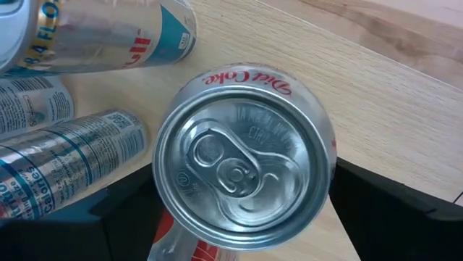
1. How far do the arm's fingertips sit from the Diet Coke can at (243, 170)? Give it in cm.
Estimated at 3.0 centimeters.
